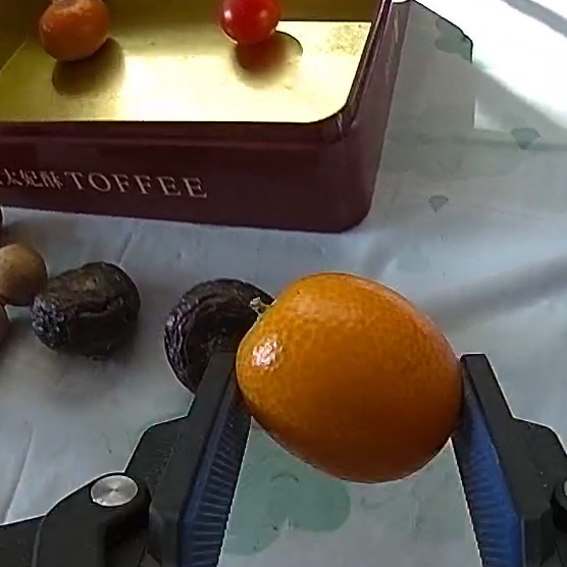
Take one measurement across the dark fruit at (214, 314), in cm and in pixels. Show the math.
Actual span ≈ 3.4 cm
Edges: (172, 369), (241, 280)
Span in pixels = √((241 − 172)² + (369 − 280)²) = 113 px
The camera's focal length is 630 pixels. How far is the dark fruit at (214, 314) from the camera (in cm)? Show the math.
Depth = focal length × actual span / span in pixels = 630 × 3.4 / 113 = 19.0 cm
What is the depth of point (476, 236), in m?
0.220
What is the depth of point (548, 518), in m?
0.071
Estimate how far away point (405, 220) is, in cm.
22.8
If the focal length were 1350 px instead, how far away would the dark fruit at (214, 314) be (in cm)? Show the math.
Depth = focal length × actual span / span in pixels = 1350 × 3.4 / 113 = 40.6 cm
